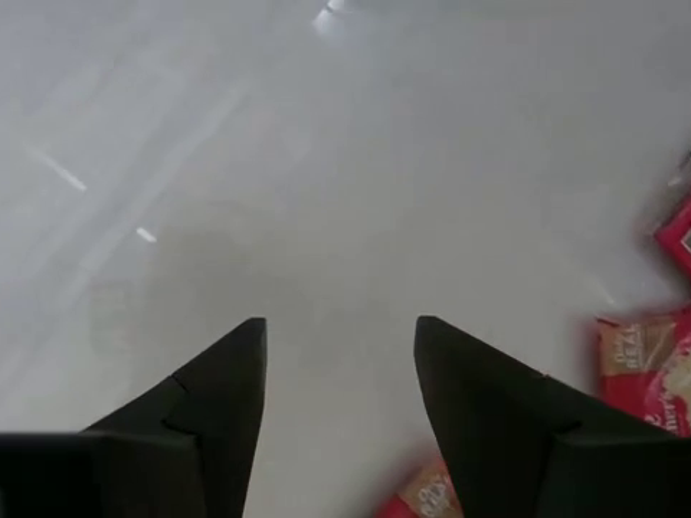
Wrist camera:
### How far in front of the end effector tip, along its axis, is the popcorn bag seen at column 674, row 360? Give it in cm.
11.7 centimetres.

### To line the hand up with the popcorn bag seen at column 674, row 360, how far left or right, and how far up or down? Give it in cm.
Right by 18.7 centimetres, down by 7.7 centimetres.

